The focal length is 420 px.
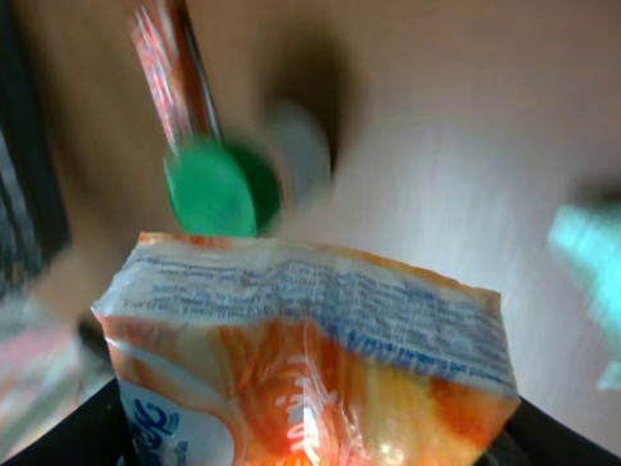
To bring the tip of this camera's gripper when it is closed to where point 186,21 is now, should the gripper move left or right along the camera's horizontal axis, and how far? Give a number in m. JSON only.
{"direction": "left", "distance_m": 0.078}

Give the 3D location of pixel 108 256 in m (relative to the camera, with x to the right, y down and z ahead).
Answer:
(-0.246, 0.029, 0.494)

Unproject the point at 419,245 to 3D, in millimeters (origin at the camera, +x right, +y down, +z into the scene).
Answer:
(66, 7, 260)

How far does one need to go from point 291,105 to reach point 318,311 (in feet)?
0.723

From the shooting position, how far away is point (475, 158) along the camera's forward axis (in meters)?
0.221

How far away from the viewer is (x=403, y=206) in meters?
0.255

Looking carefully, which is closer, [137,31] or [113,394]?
[113,394]

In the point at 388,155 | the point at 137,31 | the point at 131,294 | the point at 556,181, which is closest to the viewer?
the point at 131,294

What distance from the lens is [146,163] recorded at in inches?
14.72

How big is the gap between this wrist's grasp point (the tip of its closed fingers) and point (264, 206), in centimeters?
13.0

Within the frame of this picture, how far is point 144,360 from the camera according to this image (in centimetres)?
6.4

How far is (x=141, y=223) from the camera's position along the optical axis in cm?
42.1

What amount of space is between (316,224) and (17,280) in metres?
0.389

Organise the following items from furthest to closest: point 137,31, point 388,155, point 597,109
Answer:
point 137,31 > point 388,155 > point 597,109

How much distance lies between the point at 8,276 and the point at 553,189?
525 mm

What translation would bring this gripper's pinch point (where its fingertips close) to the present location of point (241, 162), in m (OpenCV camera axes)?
(-0.028, -0.069, 0.109)

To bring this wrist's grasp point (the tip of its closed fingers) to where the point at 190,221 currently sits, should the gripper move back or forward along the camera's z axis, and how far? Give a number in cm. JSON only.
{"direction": "forward", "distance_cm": 13.9}

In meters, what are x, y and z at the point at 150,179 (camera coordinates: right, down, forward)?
(-0.149, -0.050, 0.381)

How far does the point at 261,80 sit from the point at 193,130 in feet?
0.258

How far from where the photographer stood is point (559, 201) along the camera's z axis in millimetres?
208

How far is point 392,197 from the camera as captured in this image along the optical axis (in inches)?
10.07

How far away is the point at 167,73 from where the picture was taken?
0.282 metres

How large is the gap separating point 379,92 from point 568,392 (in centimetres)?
20.2

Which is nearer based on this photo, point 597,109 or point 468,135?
point 597,109

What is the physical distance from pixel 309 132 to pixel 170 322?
19.8 centimetres

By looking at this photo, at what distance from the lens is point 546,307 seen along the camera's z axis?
9.24 inches

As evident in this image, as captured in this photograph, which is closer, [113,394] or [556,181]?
[113,394]
